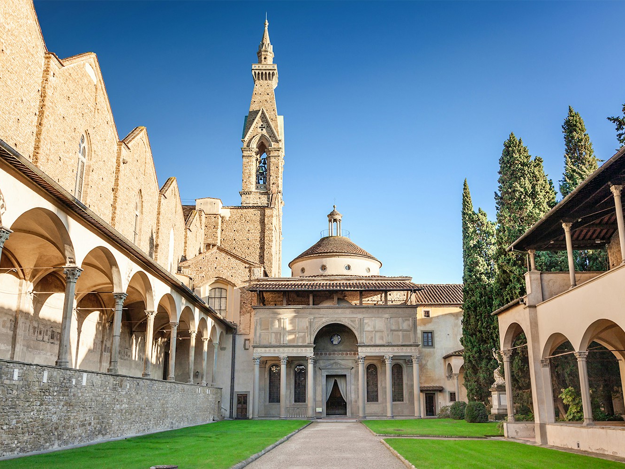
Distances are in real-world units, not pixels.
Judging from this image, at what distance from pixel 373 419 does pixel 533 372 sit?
699 inches

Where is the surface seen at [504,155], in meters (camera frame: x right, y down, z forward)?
(9.21, -3.79, 26.00)

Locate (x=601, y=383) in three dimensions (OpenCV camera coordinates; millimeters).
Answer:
(10993, 5658, 20468)

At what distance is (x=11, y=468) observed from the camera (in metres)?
9.53

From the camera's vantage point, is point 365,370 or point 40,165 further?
point 365,370

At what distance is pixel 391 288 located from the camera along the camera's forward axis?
36.1 m

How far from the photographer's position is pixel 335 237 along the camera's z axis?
154ft

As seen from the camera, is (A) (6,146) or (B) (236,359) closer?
(A) (6,146)

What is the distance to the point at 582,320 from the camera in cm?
1414

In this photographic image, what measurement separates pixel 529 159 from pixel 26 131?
20897 millimetres

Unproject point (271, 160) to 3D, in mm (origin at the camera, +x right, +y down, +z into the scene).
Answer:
(-3721, -6811, 50564)

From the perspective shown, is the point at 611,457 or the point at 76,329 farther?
the point at 76,329

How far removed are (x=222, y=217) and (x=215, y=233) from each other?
145cm

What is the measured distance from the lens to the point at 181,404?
24769 millimetres

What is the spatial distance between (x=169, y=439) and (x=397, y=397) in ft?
72.1

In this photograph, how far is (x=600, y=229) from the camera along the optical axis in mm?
17438

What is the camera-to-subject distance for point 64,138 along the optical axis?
71.6ft

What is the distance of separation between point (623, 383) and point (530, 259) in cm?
479

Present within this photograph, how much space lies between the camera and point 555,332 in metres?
15.8

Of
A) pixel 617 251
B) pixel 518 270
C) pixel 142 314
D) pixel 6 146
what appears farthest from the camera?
pixel 142 314

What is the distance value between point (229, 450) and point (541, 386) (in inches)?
374

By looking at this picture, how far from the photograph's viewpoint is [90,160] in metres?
24.6

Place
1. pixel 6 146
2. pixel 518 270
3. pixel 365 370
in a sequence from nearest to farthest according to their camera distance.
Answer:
pixel 6 146, pixel 518 270, pixel 365 370
